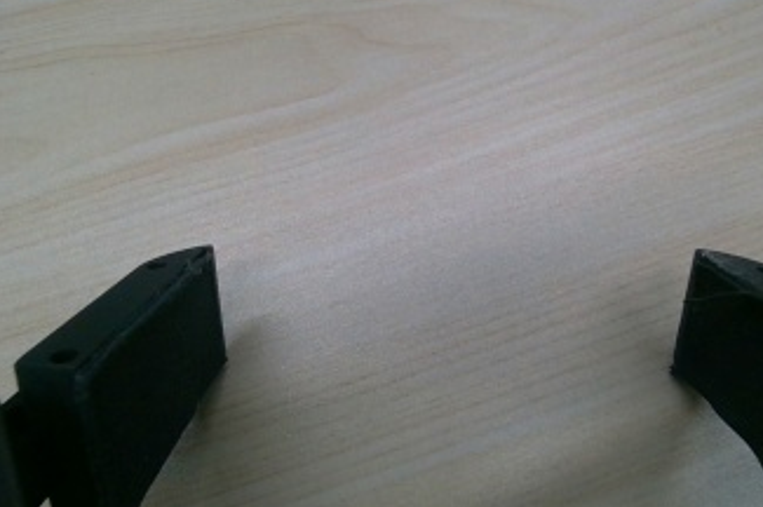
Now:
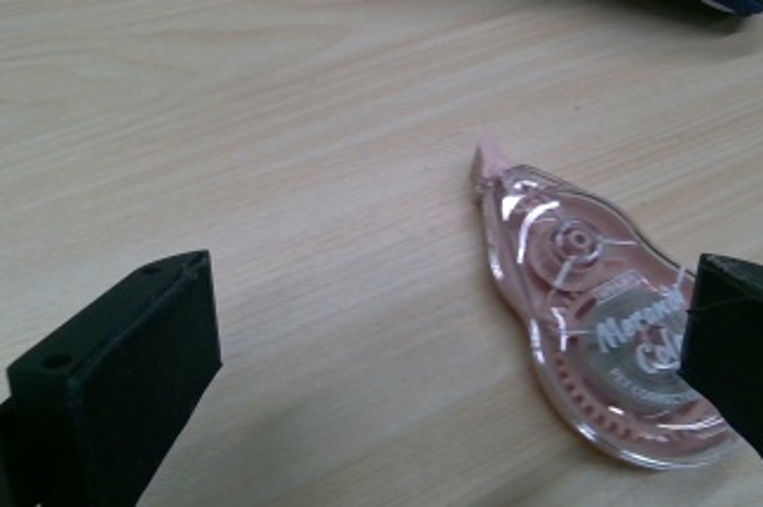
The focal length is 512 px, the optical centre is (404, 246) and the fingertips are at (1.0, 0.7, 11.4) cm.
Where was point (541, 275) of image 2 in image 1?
out of view
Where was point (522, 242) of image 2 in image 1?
out of view
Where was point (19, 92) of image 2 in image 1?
[399, 34]
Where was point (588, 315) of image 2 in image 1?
out of view
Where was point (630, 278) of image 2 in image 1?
out of view
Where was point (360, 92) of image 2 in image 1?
out of view
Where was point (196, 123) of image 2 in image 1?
[601, 73]
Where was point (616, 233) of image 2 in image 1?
out of view
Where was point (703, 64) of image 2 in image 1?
out of view
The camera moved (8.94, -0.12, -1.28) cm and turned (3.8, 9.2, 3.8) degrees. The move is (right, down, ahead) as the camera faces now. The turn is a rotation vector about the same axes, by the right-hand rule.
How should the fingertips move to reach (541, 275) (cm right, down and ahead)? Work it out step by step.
In image 1: out of view, so can't triangulate
Estimated depth: about 12.7 cm
Right of the camera = (x - centre x) * depth / focal length = (541 - 404) * 12.7 / 512 = 3.4 cm
Down from the camera = (y - centre y) * depth / focal length = (275 - 246) * 12.7 / 512 = 0.7 cm
From the fingertips = (right, down, depth) - fingertips = (3.4, 0.7, 12.7) - (1.0, 0.7, 11.4) = (2.4, 0.0, 1.3) cm
Between the fingers? maybe
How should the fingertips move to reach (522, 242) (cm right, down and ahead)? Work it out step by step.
In image 1: out of view, so can't triangulate
Estimated depth: about 13.1 cm
Right of the camera = (x - centre x) * depth / focal length = (522 - 404) * 13.1 / 512 = 3.0 cm
Down from the camera = (y - centre y) * depth / focal length = (242 - 246) * 13.1 / 512 = -0.1 cm
From the fingertips = (right, down, depth) - fingertips = (3.0, -0.1, 13.1) - (1.0, 0.7, 11.4) = (2.0, -0.8, 1.7) cm
Between the fingers? no
